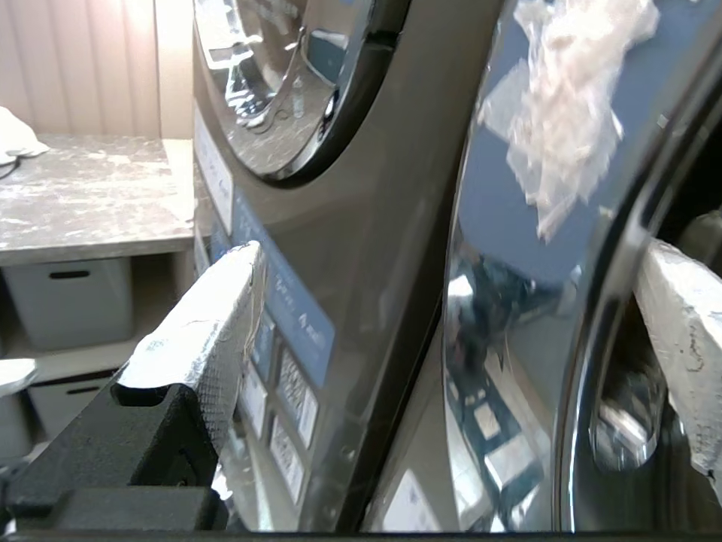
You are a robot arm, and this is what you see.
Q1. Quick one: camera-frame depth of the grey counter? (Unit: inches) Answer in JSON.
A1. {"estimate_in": 42.9}

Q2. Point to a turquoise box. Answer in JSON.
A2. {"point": null}

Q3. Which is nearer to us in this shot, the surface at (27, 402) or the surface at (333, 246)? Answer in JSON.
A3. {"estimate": "surface at (333, 246)"}

